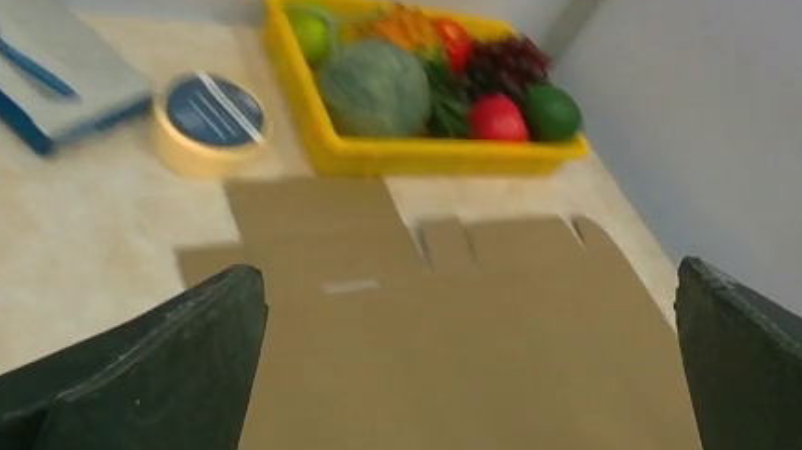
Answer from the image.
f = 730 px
[request] Give me the width of the tape roll, please. Answer in mm.
[reply] 101
[request] Distance between the yellow tray at pixel (334, 155) and the cardboard at pixel (471, 389) please
Answer in mm.
[reply] 264
[request] At what distance from the camera does the cardboard at pixel (471, 389) appear? Answer in mm.
[reply] 665
